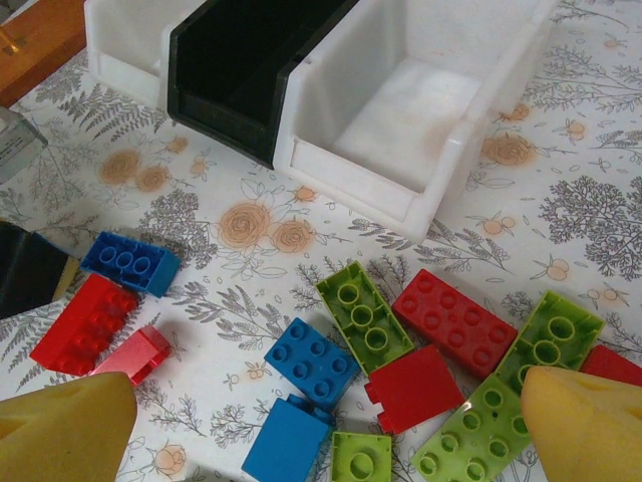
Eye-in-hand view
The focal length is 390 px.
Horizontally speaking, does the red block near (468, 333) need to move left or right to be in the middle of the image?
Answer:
left
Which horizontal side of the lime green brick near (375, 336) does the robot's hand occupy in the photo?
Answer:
left
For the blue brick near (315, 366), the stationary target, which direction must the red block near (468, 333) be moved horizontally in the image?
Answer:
left
